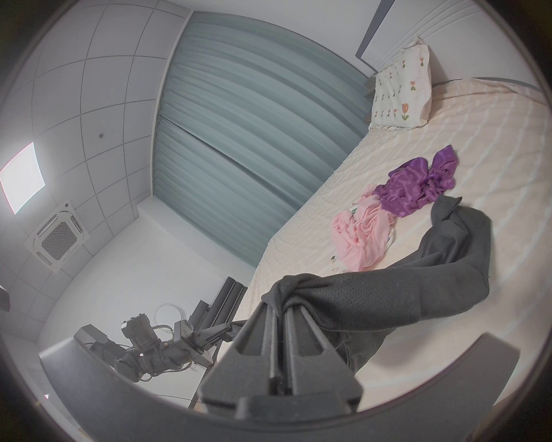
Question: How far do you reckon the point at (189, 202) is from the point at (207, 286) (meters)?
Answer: ~1.584 m.

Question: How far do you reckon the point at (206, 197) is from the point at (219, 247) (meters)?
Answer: ~1.088 m.

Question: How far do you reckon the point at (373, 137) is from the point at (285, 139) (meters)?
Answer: ~0.912 m.

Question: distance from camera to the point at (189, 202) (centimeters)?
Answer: ~245.8 cm.

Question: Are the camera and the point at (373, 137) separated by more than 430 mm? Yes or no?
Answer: Yes.

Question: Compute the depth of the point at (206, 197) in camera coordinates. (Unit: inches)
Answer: ~89.4 in.

